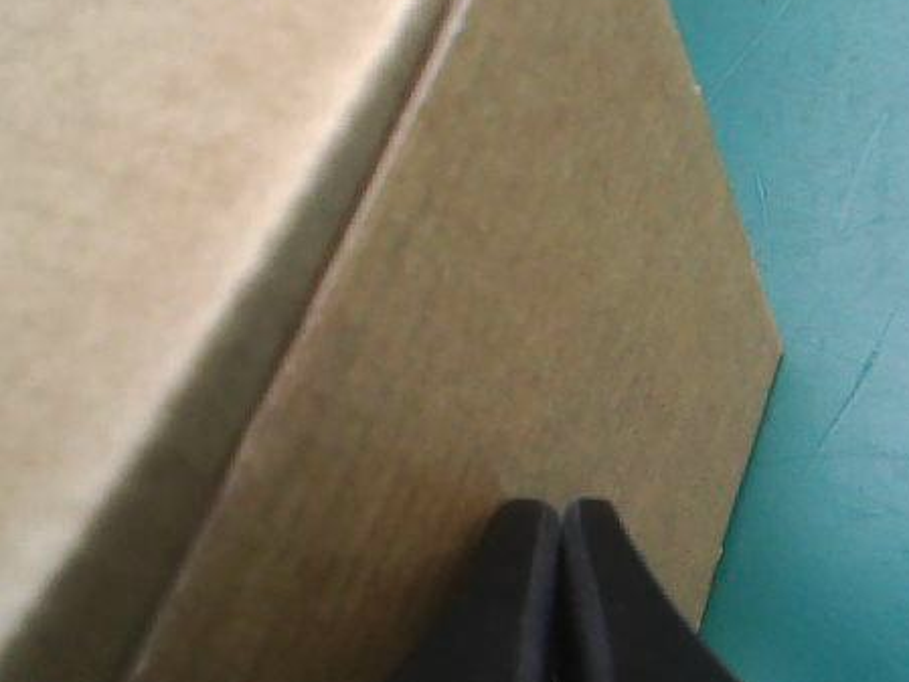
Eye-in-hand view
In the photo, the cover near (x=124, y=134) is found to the left of the gripper.
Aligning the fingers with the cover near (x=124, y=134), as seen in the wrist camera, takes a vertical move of 0.057m up.
